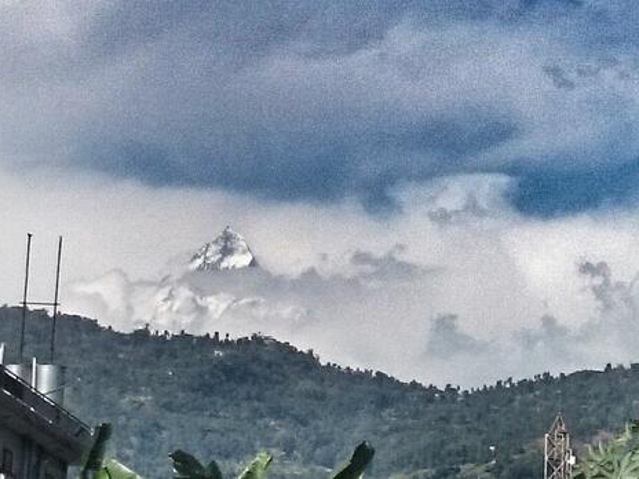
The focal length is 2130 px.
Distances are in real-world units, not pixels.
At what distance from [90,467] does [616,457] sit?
1982 centimetres

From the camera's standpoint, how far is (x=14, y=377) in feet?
262

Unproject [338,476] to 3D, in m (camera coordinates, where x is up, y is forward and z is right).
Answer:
(-4.48, 40.20, 0.35)

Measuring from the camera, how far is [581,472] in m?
59.2

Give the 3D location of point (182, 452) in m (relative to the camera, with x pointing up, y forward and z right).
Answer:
(-4.05, 40.52, -2.61)

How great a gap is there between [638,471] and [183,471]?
58.8 ft

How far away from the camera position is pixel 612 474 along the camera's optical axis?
5603 centimetres

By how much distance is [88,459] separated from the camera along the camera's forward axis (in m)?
41.7

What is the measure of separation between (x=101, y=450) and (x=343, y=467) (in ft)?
16.4

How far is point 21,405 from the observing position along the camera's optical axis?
260 ft

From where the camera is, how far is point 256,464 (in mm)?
40985

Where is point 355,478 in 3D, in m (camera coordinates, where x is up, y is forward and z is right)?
(-4.58, 40.86, 0.70)

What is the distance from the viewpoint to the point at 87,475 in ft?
142

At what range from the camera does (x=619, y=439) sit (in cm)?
6123

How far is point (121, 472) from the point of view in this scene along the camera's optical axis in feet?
135
